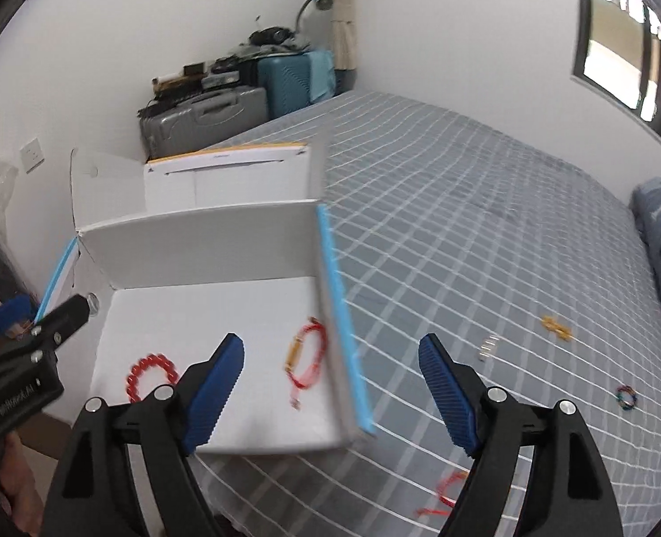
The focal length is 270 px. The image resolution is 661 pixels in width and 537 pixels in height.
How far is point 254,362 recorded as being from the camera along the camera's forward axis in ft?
0.93

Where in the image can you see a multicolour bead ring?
(627,397)

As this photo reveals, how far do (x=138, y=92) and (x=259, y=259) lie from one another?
91.4 centimetres

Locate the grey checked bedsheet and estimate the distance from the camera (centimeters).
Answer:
[482, 228], 50.0 centimeters

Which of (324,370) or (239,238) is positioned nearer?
(324,370)

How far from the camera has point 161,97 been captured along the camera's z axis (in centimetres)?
66.3

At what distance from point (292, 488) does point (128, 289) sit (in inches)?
13.94

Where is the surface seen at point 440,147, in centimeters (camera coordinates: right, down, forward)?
(35.8, -40.0, 78.1)

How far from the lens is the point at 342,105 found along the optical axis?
96.9cm

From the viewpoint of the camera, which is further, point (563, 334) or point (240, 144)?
point (240, 144)

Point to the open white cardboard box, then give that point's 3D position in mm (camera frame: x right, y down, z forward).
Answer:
(221, 254), at (-135, -17, 319)

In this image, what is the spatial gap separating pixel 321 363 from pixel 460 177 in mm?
627

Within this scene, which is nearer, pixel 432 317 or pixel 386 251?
pixel 432 317

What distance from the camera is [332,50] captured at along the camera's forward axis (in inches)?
36.78

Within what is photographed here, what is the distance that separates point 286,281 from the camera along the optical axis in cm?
36.3

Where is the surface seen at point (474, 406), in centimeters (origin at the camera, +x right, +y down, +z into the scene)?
(4.3, 4.1, 6.6)

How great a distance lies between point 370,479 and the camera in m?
0.20

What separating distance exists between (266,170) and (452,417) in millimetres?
500

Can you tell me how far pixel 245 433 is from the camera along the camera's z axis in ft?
0.74

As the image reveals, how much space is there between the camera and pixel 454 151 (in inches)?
30.29
